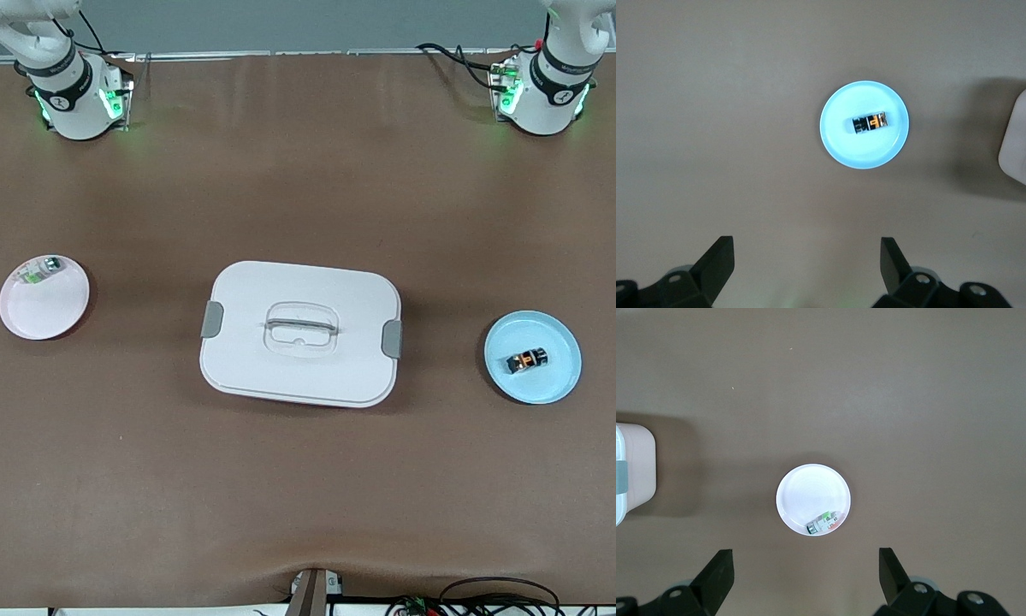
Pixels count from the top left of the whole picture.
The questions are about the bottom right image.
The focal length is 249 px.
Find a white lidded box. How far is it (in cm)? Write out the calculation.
Location: (632, 472)
Edges: (635, 425), (635, 507)
Apparent span = 507 - 425 = 82 px
Physical span ≈ 18.5 cm
Distance from the camera = focal length × physical span / apparent span = 249 × 18.5 / 82 = 56.2 cm
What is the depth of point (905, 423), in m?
0.602
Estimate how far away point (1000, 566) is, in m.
0.651
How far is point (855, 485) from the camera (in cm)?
62.6
